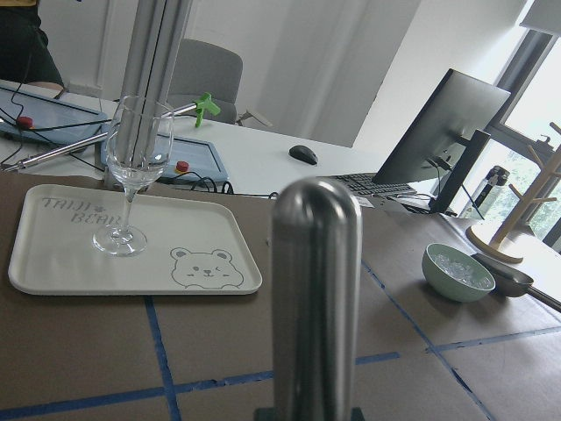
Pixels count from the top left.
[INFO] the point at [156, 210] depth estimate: 26 inches
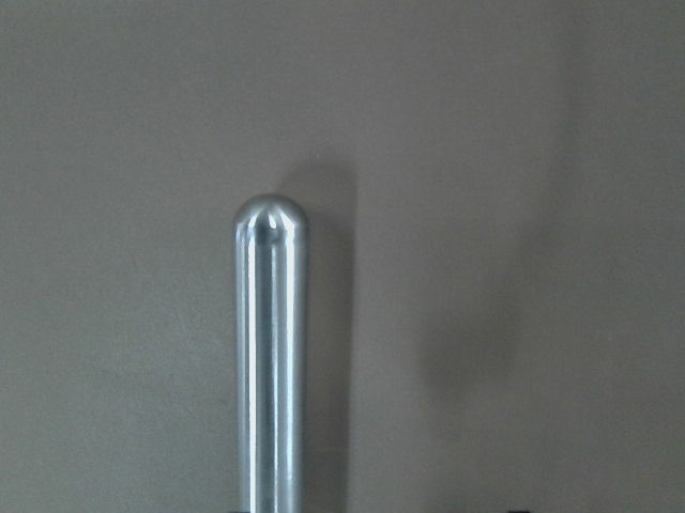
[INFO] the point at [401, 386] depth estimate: 7 inches
